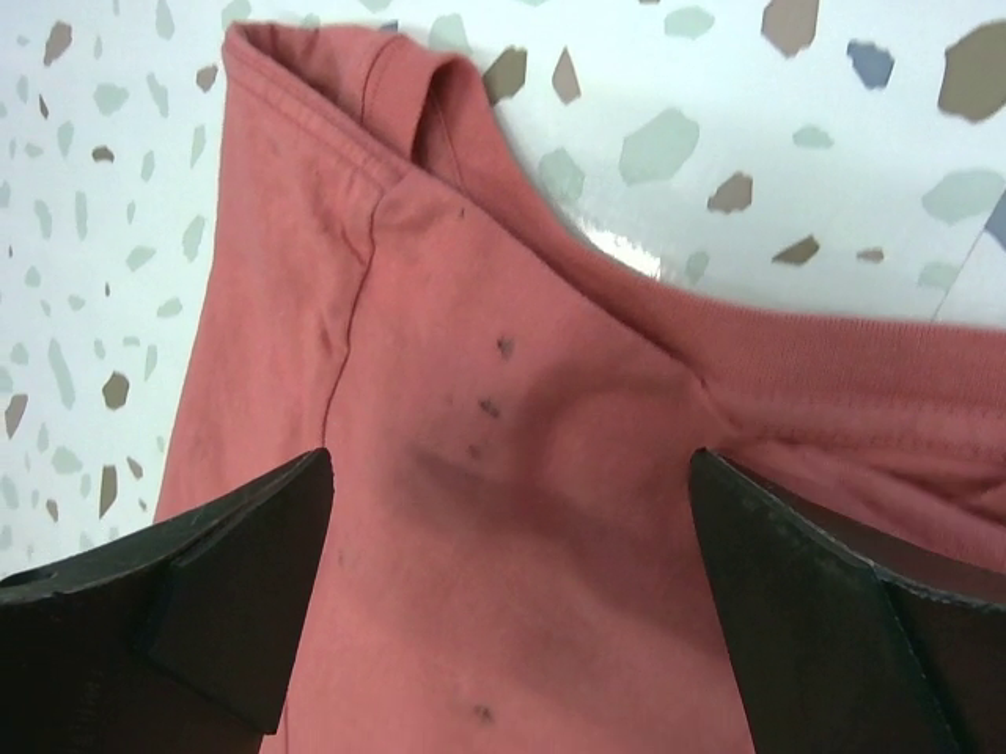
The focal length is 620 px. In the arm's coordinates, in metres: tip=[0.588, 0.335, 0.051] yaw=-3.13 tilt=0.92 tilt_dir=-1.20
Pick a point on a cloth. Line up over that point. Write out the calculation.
Cloth: at (511, 393)
Going straight down, the gripper lands at: (535, 452)
Error right in the picture ≈ -0.005 m
Error up in the picture ≈ 0.016 m
Picture right, in the arm's axes = (cos(yaw), sin(yaw)) = (cos(-3.13), sin(-3.13)) = (-1.000, -0.012)
Picture up, in the arm's axes = (-sin(yaw), cos(yaw)) = (0.012, -1.000)
Move = error right × picture right + error up × picture up = -0.005 × (-1.000, -0.012) + 0.016 × (0.012, -1.000) = (0.005, -0.016) m
Goal = tip + move = (0.588, 0.335) + (0.005, -0.016) = (0.593, 0.319) m
Distance to move = √(0.005² + (-0.016)²) = 0.017 m
Lined up already (within 0.02 m)? 0.017 < 0.02, so yes
